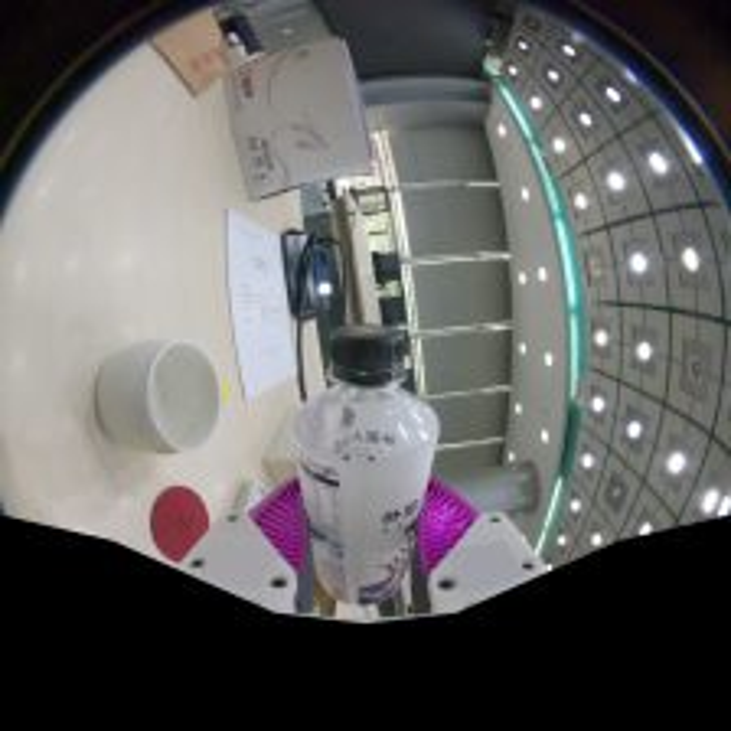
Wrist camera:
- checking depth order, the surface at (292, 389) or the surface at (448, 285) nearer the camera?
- the surface at (292, 389)
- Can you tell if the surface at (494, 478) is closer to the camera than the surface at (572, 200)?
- no
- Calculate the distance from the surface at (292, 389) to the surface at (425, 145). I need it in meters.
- 5.32 m
